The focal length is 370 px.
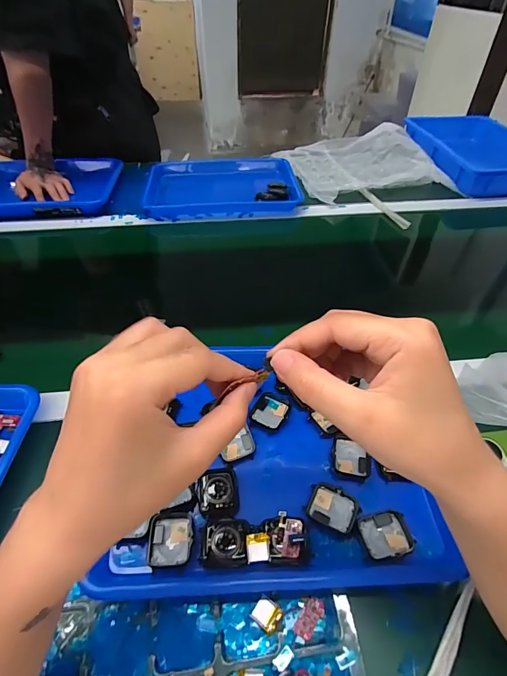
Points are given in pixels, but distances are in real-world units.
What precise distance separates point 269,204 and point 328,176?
0.189m

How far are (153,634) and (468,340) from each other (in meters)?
0.961

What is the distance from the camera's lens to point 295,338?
20.1 centimetres

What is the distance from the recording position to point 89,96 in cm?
83.7

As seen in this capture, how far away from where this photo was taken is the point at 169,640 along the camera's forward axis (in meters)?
0.286

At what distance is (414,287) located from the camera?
1.738 meters

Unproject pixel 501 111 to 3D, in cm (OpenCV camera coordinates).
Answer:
(88.5, -80.6, 130.4)

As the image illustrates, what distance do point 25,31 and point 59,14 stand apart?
6.6 cm

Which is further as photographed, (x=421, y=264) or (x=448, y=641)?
(x=421, y=264)

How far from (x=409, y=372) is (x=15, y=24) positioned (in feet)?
2.872

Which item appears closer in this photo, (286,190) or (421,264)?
(286,190)

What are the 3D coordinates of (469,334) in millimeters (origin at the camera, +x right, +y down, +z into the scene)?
(566, -8, 957)

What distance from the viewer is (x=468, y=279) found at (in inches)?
59.70

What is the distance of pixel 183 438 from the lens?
0.563ft

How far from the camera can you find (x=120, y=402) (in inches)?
5.95

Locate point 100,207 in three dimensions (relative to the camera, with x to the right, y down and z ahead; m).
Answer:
(-0.305, -0.260, 0.729)

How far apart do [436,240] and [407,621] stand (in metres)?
1.565

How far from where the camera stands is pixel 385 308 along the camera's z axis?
1.899 meters

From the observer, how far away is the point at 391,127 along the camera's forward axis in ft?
2.924

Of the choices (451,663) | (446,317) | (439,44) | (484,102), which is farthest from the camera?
(439,44)

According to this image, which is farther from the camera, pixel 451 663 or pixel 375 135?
pixel 375 135

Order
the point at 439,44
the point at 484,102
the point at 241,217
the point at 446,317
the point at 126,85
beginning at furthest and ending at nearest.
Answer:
the point at 439,44, the point at 484,102, the point at 446,317, the point at 126,85, the point at 241,217

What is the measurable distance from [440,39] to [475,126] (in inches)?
31.27
